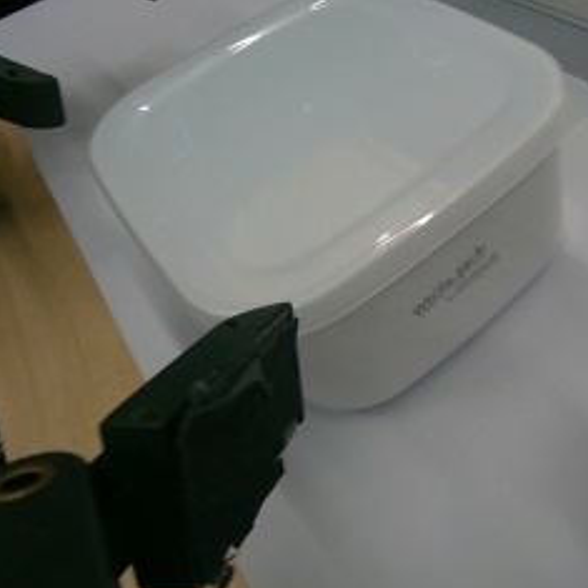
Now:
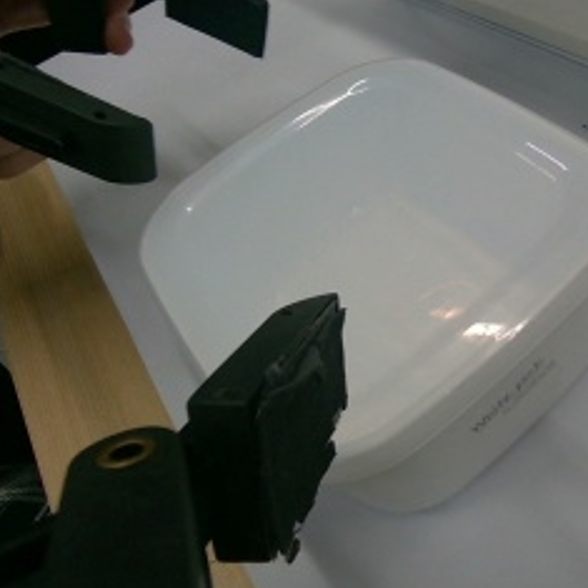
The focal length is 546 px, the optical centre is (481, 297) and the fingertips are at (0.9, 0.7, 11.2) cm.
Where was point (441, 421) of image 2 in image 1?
[376, 280]
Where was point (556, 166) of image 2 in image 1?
[496, 60]
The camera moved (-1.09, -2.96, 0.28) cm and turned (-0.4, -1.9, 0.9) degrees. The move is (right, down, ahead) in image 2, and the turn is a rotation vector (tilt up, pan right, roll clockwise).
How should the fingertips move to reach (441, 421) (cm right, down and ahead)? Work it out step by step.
Match in image 1: (376, 280)
Lens distortion: small
Corrected for the turn = (376, 280) rotated by (0.4, 1.9, -0.9) degrees = (394, 278)
Disparity in y = 278 - 421 = -143 px
Pixels from centre = 278 - 297 = -19 px
Depth = (focal length * move down - pixels from centre * move ahead) / disparity = (546 * (-2.96) - (-19) * 0.28) / (-143) = (-1616.16 - (-5.32)) / (-143) = -1610.84 / (-143) = 11.3 cm
Right of the camera = (x - centre x) * depth / focal length = (441 - 481) * 11.3 / 546 = -0.8 cm
Down from the camera = (y - centre y) * depth / focal length = (421 - 297) * 11.3 / 546 = 2.6 cm
Offset = (right, down, depth) - fingertips = (-0.8, 2.6, 11.3) - (0.9, 0.7, 11.2) = (-1.7, 1.9, 0.1) cm
Would closing now pinch that exact spot? no
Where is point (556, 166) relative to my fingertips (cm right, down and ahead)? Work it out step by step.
Match in image 1: (496, 60)
Lens distortion: small
Corrected for the turn = (496, 60) rotated by (0.4, 1.9, -0.9) degrees = (510, 55)
Disparity in y = 55 - 166 = -111 px
Pixels from centre = 55 - 297 = -242 px
Depth = (focal length * move down - pixels from centre * move ahead) / disparity = (546 * (-2.96) - (-242) * 0.28) / (-111) = (-1616.16 - (-67.76)) / (-111) = -1548.4 / (-111) = 13.9 cm
Right of the camera = (x - centre x) * depth / focal length = (556 - 481) * 13.9 / 546 = 1.9 cm
Down from the camera = (y - centre y) * depth / focal length = (166 - 297) * 13.9 / 546 = -3.3 cm
Offset = (right, down, depth) - fingertips = (1.9, -3.3, 13.9) - (0.9, 0.7, 11.2) = (1.0, -4.0, 2.7) cm
Would closing now pinch that exact spot? no
